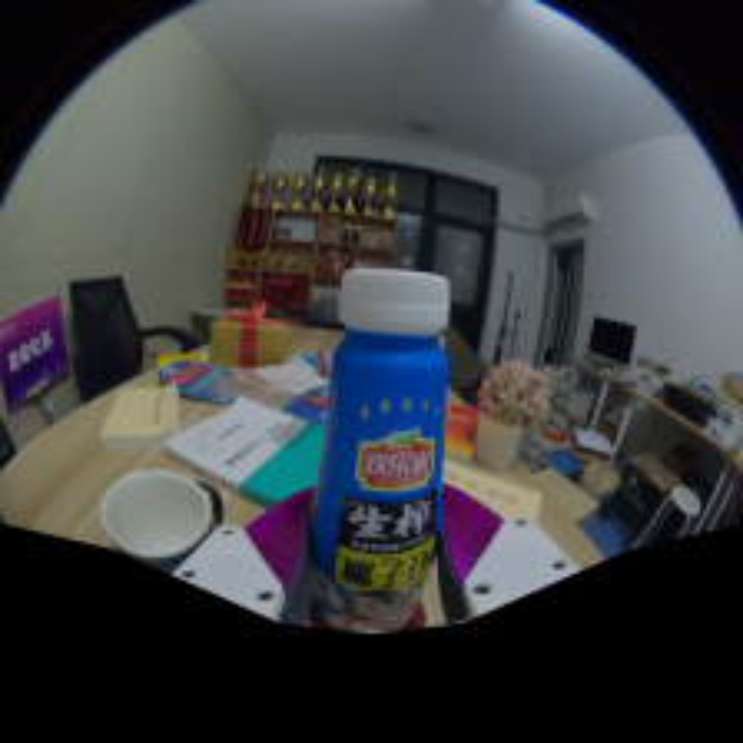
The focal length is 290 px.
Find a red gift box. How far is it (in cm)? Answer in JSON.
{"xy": [243, 336], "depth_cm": 66.1}
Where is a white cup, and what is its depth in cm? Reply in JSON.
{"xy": [154, 512], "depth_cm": 13.9}
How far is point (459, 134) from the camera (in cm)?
239.4
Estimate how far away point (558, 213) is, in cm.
255.5
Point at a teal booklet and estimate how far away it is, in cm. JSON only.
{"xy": [280, 456], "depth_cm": 35.3}
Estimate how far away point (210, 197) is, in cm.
201.1
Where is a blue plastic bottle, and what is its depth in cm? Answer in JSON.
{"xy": [389, 432], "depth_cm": 8.9}
